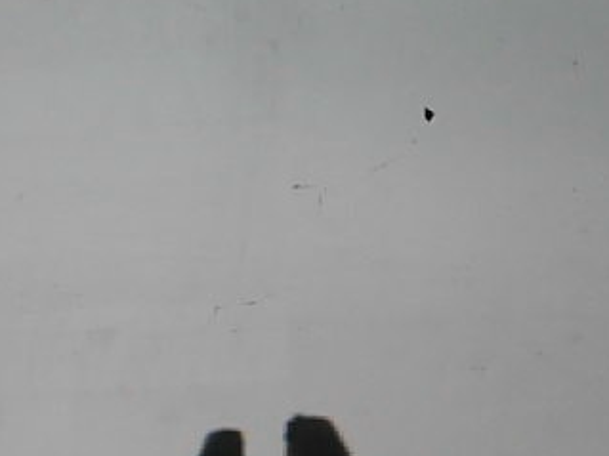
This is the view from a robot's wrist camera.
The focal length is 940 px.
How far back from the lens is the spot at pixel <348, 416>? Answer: Looks like 32.1 centimeters.
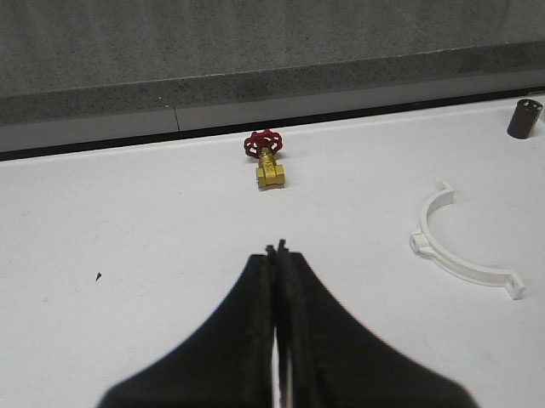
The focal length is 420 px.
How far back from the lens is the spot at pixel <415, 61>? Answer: Looks like 57.9 centimeters.
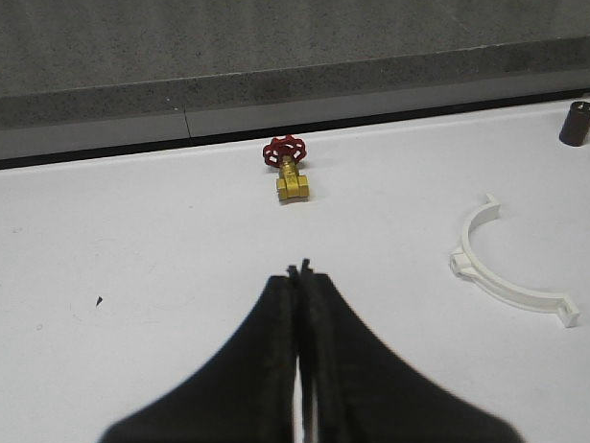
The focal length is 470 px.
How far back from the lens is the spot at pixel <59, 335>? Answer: Looks like 41.2 centimeters.
